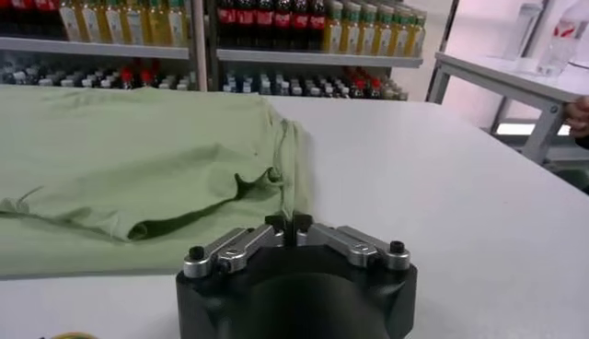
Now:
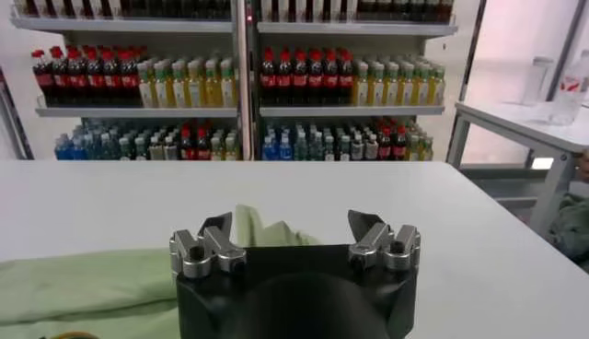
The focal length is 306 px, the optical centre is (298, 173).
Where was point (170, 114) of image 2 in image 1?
[105, 51]
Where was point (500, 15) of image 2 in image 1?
out of view
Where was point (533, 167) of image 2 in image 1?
[498, 132]
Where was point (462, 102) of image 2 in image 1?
[443, 53]
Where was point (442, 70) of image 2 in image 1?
[423, 16]
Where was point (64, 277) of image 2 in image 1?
out of view
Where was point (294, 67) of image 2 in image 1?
[257, 1]
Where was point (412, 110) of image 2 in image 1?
[388, 61]
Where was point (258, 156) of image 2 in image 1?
hidden
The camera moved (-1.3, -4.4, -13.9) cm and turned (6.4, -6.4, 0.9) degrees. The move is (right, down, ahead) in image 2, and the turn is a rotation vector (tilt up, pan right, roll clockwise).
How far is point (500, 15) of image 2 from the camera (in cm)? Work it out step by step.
Same point in image 1: out of view, so can't triangulate
Depth by eye ≈ 190.5 cm
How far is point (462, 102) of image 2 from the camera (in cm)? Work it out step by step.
Same point in image 1: (443, 53)
Lens distortion: small
With the camera's turn undone = (443, 53) rotated by (-6.4, 6.4, -0.9) degrees = (479, 82)
Shift in y = 82 - 102 = -20 px
Pixels from centre = 82 - 173 = -91 px
Depth = (focal length * move down - pixels from centre * move ahead) / shift = (306 * (-4.4) - (-91) * (-13.9)) / (-20) = (-1346.4 - 1264.9) / (-20) = -2611.3 / (-20) = 130.6 cm
